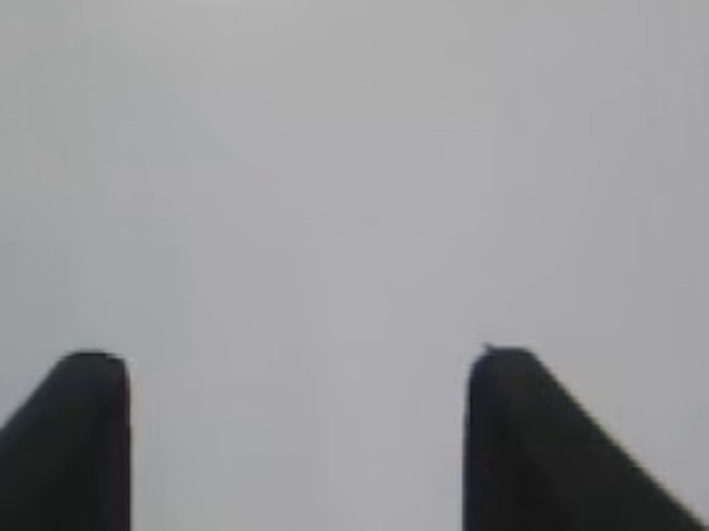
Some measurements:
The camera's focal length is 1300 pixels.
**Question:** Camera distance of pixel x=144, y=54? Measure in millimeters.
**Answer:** 451 millimeters

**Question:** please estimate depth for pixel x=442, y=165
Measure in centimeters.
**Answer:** 43 centimeters

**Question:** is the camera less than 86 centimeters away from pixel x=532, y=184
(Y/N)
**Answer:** Y

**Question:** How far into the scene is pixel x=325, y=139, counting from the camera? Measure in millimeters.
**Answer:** 435 millimeters

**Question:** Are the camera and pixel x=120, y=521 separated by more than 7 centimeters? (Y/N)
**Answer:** Y

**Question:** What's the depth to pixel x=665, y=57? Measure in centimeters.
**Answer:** 46 centimeters

